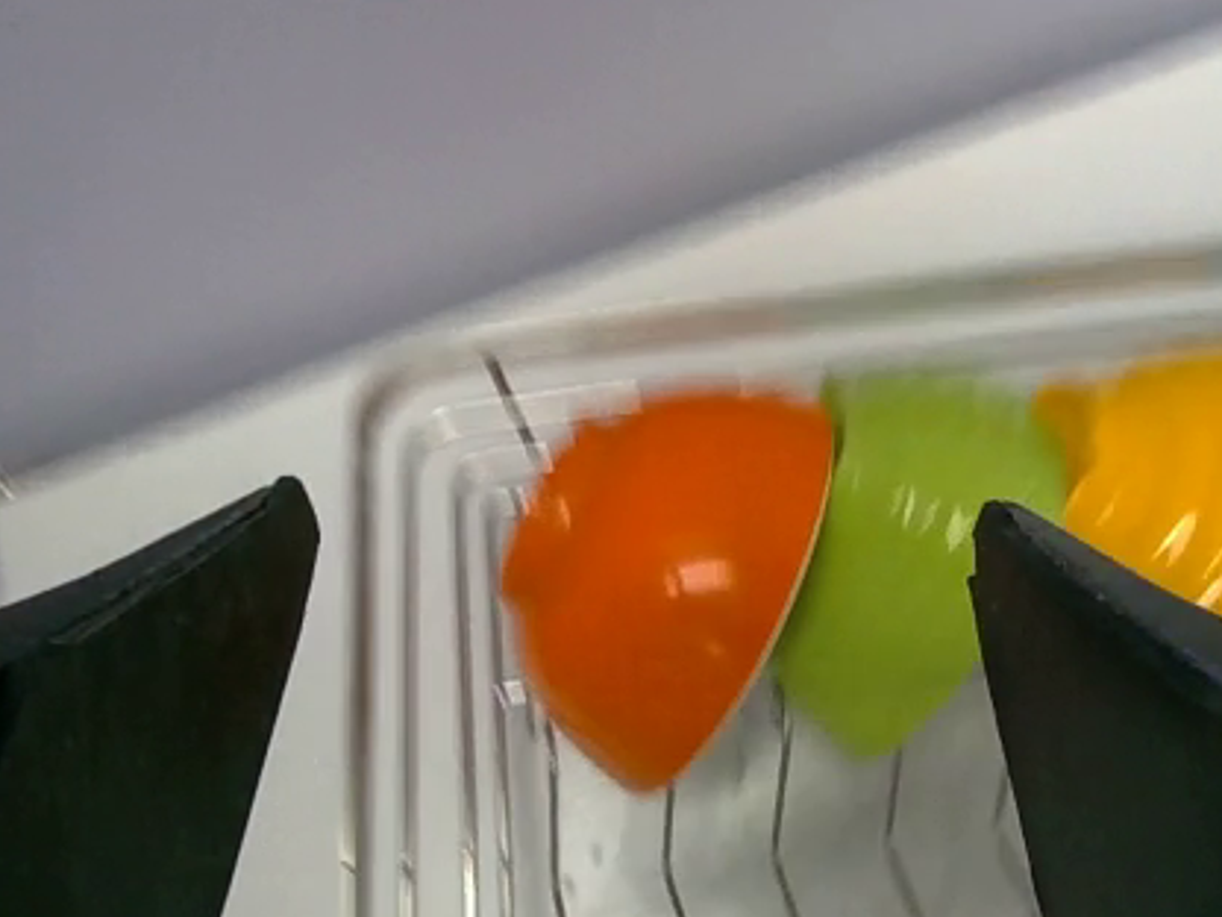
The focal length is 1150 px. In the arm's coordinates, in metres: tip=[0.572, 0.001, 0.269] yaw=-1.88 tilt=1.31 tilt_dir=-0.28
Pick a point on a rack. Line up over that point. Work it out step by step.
Rack: pixel (797, 915)
Spot straight below the gripper: (711, 682)
Error right in the image: about 0.016 m
Error up in the image: about -0.048 m
Image right, in the arm's axes = (cos(yaw), sin(yaw)) = (cos(-1.88), sin(-1.88)) = (-0.304, -0.953)
Image up, in the arm's axes = (-sin(yaw), cos(yaw)) = (0.953, -0.304)
Move = error right * image right + error up * image up = 0.016 * (-0.304, -0.953) + (-0.048) * (0.953, -0.304) = (-0.051, -0.001) m
Goal = tip + move = (0.572, 0.001) + (-0.051, -0.001) = (0.521, 0.000) m
Length of the move = sqrt((-0.051)^2 + (-0.001)^2) = 0.051 m
Lined up before moving (within 0.02 m)? 0.051 >= 0.02, so no
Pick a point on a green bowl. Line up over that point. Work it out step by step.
Green bowl: pixel (876, 651)
Spot straight below the gripper: (711, 682)
Error right in the image: about 0.038 m
Error up in the image: about 0.009 m
Image right, in the arm's axes = (cos(yaw), sin(yaw)) = (cos(-1.88), sin(-1.88)) = (-0.304, -0.953)
Image up, in the arm's axes = (-sin(yaw), cos(yaw)) = (0.953, -0.304)
Move = error right * image right + error up * image up = 0.038 * (-0.304, -0.953) + 0.009 * (0.953, -0.304) = (-0.003, -0.039) m
Goal = tip + move = (0.572, 0.001) + (-0.003, -0.039) = (0.569, -0.038) m
Length of the move = sqrt((-0.003)^2 + (-0.039)^2) = 0.039 m
Lined up before moving (within 0.02 m)? 0.039 >= 0.02, so no
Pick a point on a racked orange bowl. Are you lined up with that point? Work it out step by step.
Racked orange bowl: pixel (662, 548)
Spot straight below the gripper: (711, 682)
Error right in the image: about -0.010 m
Error up in the image: about 0.028 m
Image right, in the arm's axes = (cos(yaw), sin(yaw)) = (cos(-1.88), sin(-1.88)) = (-0.304, -0.953)
Image up, in the arm's axes = (-sin(yaw), cos(yaw)) = (0.953, -0.304)
Move = error right * image right + error up * image up = -0.010 * (-0.304, -0.953) + 0.028 * (0.953, -0.304) = (0.030, 0.001) m
Goal = tip + move = (0.572, 0.001) + (0.030, 0.001) = (0.602, 0.002) m
Length of the move = sqrt(0.030^2 + 0.001^2) = 0.030 m
Lined up (within 0.02 m)? 0.030 >= 0.02, so no
